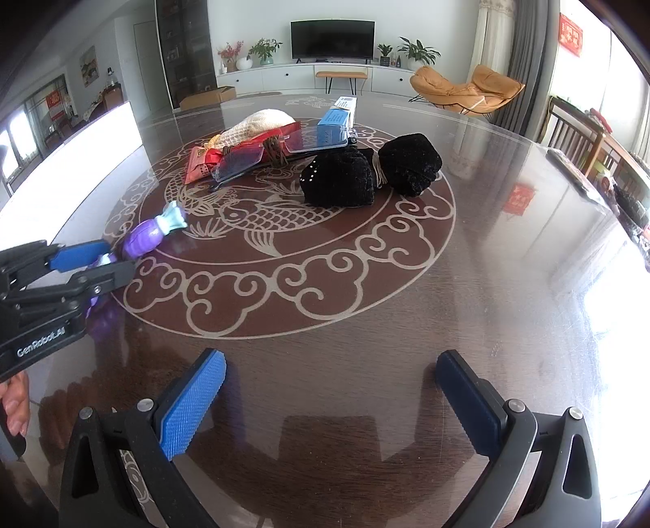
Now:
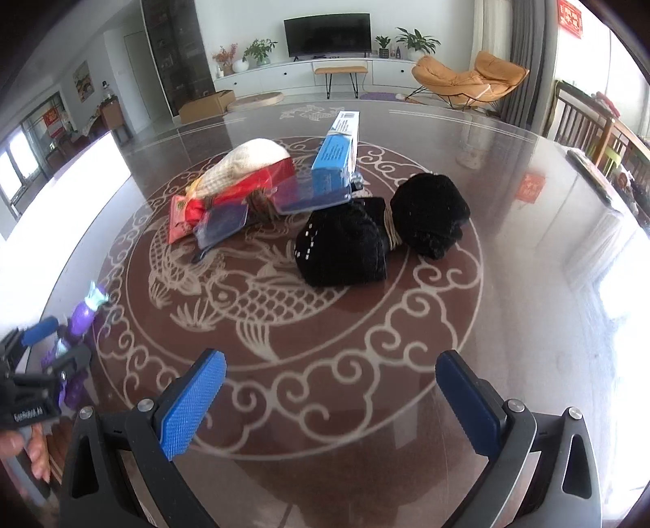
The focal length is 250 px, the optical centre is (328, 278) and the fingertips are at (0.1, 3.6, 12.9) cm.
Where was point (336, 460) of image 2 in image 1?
[329, 337]
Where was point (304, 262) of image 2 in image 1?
[308, 184]
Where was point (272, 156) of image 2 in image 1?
[283, 121]
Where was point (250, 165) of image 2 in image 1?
[265, 125]
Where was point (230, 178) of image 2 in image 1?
[246, 136]
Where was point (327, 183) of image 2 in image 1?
[329, 137]
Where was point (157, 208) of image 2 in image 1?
[172, 163]
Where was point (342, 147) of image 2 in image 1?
[342, 115]
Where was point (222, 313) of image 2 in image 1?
[232, 226]
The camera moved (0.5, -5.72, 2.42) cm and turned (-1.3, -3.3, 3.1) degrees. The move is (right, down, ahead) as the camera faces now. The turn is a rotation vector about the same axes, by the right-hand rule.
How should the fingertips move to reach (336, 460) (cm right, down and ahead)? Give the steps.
Same point in image 1: (329, 337)
Lens distortion: too large to triangulate
Depth ≈ 9.0 cm
Right of the camera ≈ 0.4 cm
Down from the camera ≈ 8.2 cm
From the fingertips = (right, down, depth) − fingertips = (0.4, 8.2, 9.0) − (0.1, 3.6, 12.9) = (0.3, 4.6, -3.9) cm
Is that point where the fingertips would close? no
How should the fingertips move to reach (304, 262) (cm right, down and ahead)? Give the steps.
Same point in image 1: (308, 184)
Lens distortion: small
With the camera's turn undone = (308, 184) rotated by (1.3, 3.3, -3.1) degrees = (317, 179)
Parallax in y = 179 − 262 = -83 px
Pixels from centre = 179 − 278 = -99 px
Depth = (focal length × move down − pixels from centre × move ahead) / parallax = (250 × (-5.72) − (-99) × 2.42) / (-83) = (-1430 − (-239.58)) / (-83) = -1190.42 / (-83) = 14.3 cm
Right of the camera = (x − centre x) × depth / focal length = (304 − 328) × 14.3 / 250 = -1.4 cm
Down from the camera = (y − centre y) × depth / focal length = (262 − 278) × 14.3 / 250 = -0.9 cm
From the fingertips = (right, down, depth) − fingertips = (-1.4, -0.9, 14.3) − (0.1, 3.6, 12.9) = (-1.5, -4.5, 1.4) cm
Is that point where the fingertips would close? no
